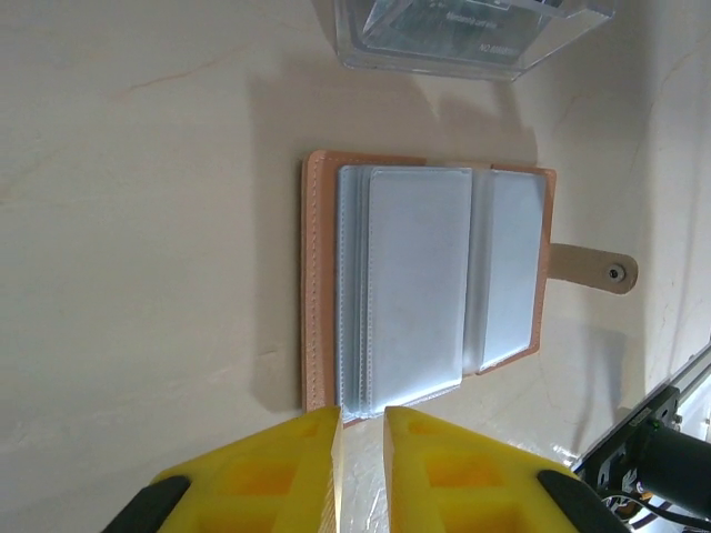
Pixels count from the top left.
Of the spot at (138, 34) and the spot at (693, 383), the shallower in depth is the spot at (138, 34).
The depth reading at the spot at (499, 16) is 14.8 centimetres.
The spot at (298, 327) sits 15.5 centimetres from the camera.
